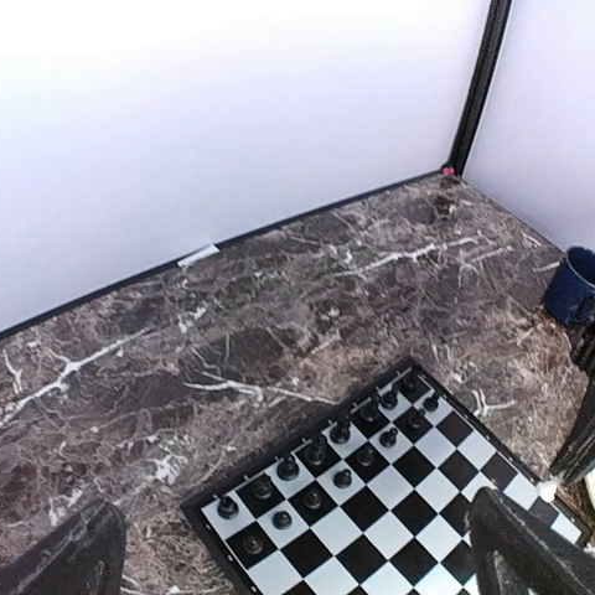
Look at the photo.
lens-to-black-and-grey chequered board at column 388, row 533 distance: 31.3 centimetres
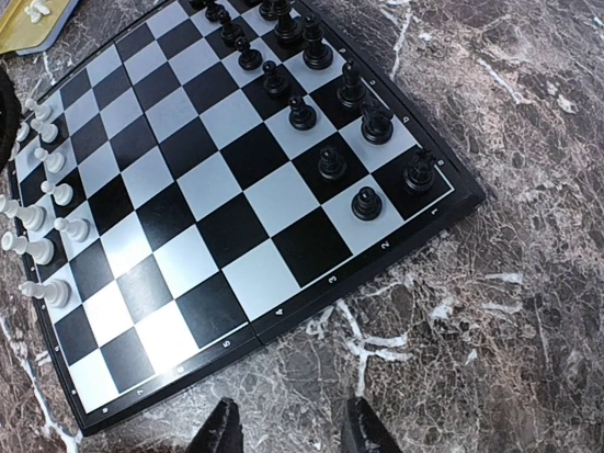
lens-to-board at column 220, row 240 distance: 20.4 centimetres
